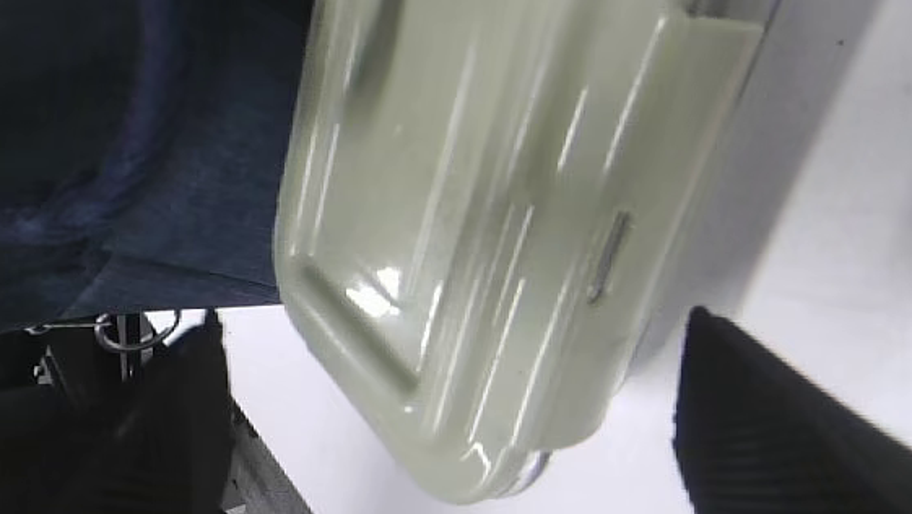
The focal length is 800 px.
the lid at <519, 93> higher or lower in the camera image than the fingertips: Higher.
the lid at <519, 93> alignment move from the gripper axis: 0.5 in to the right and 1.3 in up.
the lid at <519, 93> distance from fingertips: 1.8 in.
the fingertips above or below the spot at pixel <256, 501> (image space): Above.
